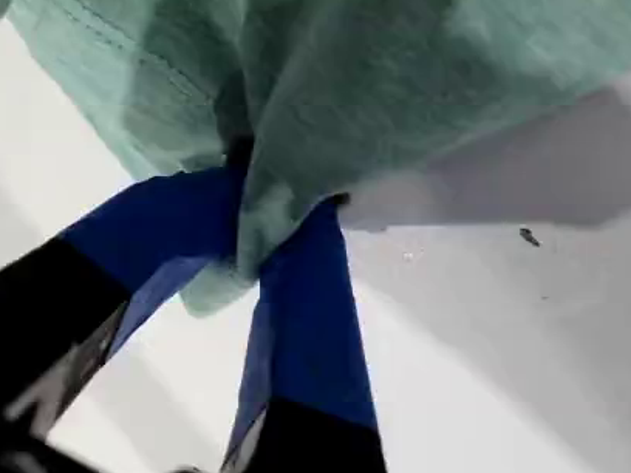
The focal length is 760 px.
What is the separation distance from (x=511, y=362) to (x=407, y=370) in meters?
0.025

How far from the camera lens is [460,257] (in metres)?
0.150

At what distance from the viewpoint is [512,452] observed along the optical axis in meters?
0.166

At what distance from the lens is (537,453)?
16.2cm

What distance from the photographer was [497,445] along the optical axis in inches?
6.58

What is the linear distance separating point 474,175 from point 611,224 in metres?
0.025

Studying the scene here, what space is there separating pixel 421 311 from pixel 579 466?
0.044 meters

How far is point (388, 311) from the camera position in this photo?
0.545ft

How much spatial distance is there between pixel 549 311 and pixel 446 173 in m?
0.032

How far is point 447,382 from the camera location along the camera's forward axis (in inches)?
6.56

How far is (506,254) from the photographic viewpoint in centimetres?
14.4

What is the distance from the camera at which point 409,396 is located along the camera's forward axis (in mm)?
175

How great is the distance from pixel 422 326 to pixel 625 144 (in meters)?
0.059

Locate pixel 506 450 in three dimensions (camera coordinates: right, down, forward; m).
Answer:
(0.041, 0.046, 0.166)

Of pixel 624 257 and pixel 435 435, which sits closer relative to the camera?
pixel 624 257

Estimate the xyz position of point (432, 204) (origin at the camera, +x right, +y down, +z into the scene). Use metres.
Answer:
(0.022, -0.006, 0.148)

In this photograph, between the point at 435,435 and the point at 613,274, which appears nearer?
the point at 613,274

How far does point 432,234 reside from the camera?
0.151 m

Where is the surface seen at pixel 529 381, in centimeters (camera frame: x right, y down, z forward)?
(4.3, 2.9, 15.5)
